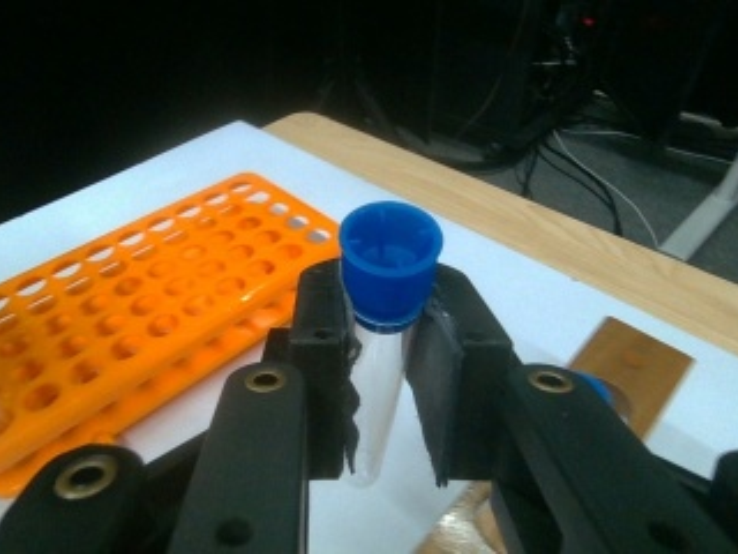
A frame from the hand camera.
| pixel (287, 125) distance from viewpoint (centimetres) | 59.6 |
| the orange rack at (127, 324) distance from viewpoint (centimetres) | 26.9 |
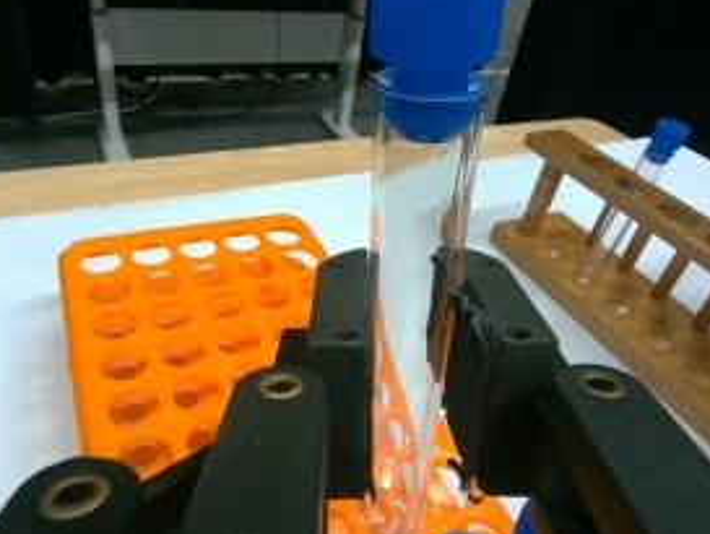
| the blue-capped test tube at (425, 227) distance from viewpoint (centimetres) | 7.4 |
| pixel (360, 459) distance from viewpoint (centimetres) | 8.3 |
